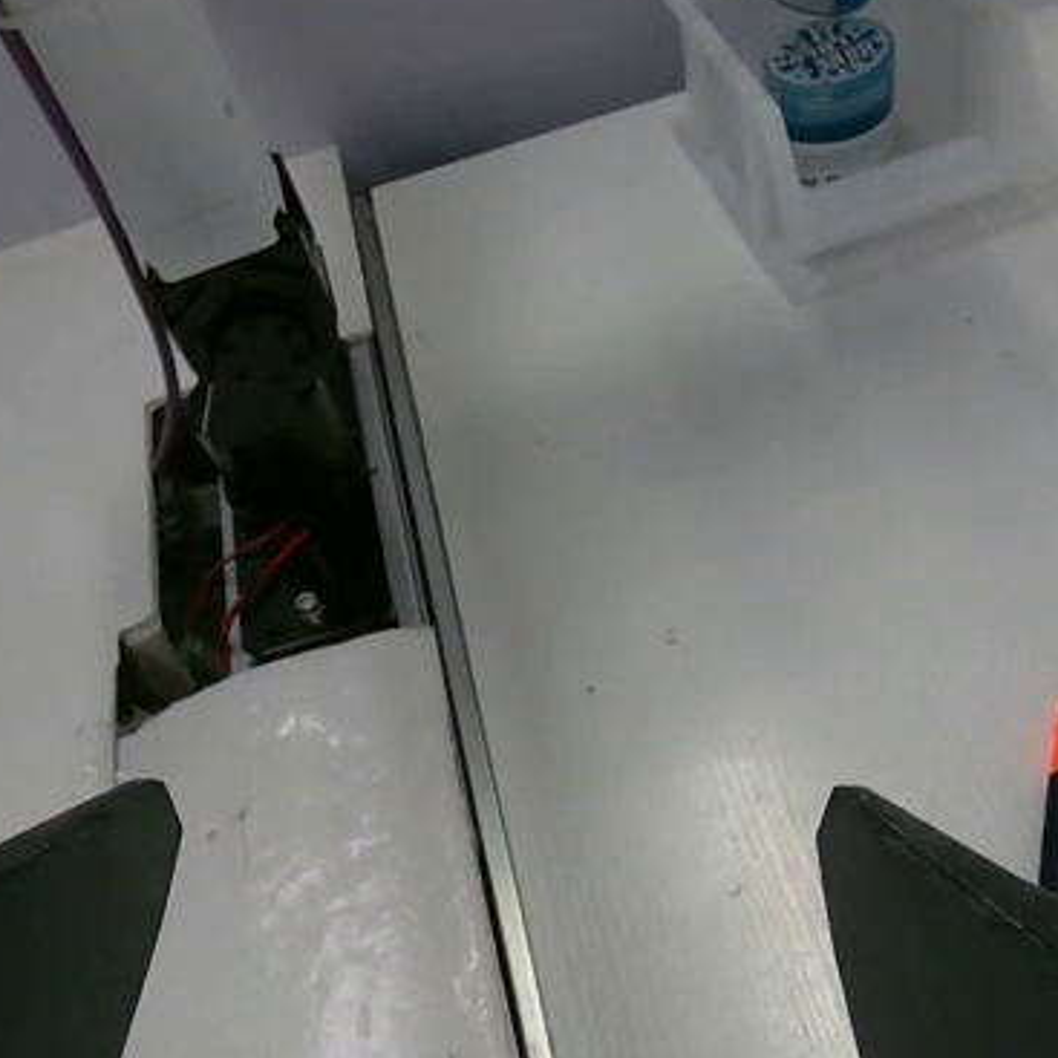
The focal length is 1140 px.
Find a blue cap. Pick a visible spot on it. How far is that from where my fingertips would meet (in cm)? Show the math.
Where the fingertips would meet: at (491, 809), depth ≈ 14.9 cm
Blue cap: at (834, 64), depth ≈ 54.6 cm
Forward = object depth − fingertip depth = 54.6 − 14.9 = 39.7 cm
Right of the fingertips ≈ 15.1 cm
Down from the fingertips ≈ -31.0 cm
Distance = √(forward² + right² + down²) = √(39.7² + 15.1² + (-31.0)²) = 52.6 cm
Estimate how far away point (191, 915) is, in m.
0.437
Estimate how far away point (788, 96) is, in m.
0.547
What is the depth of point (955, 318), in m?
0.536
